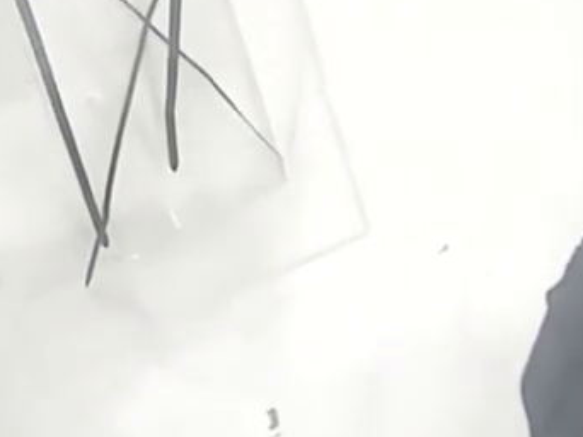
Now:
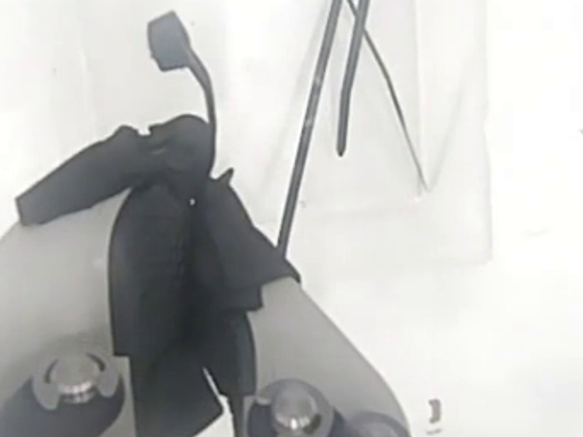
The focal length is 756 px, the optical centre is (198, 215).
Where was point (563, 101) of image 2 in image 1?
[369, 93]
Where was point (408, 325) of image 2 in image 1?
[269, 320]
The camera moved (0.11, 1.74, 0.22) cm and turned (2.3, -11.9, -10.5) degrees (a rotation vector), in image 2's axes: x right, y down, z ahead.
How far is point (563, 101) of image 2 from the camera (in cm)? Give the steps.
In image 1: (369, 93)
Lens distortion: small
Corrected for the turn = (369, 93) rotated by (-2.3, 11.9, 10.5) degrees = (561, 166)
Shift in y = 166 - 101 = 65 px
Pixels from centre = 166 - 215 = -49 px
Depth = (focal length × move down - pixels from centre × move ahead) / shift = (756 × 1.74 - (-49) × 0.22) / 65 = (1315.44 - (-10.78)) / 65 = 1326.22 / 65 = 20.4 cm
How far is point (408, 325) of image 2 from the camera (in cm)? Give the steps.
In image 1: (269, 320)
Lens distortion: small
Corrected for the turn = (269, 320) rotated by (-2.3, 11.9, 10.5) degrees = (408, 382)
Shift in y = 382 - 325 = 57 px
Pixels from centre = 382 - 215 = 167 px
Depth = (focal length × move down - pixels from centre × move ahead) / shift = (756 × 1.74 - 167 × 0.22) / 57 = (1315.44 - 36.74) / 57 = 1278.7 / 57 = 22.4 cm
